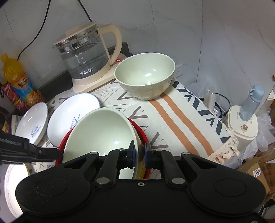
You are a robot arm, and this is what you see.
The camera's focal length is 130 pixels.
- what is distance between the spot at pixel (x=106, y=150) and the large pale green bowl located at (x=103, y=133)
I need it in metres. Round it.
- 0.03 metres
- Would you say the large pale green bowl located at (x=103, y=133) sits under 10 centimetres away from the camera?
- no
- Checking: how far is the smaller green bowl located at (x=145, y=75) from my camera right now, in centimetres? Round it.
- 37 centimetres
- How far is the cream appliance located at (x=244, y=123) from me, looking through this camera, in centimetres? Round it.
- 49 centimetres
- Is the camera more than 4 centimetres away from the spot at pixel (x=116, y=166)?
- yes
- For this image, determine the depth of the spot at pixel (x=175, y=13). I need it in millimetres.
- 507 millimetres
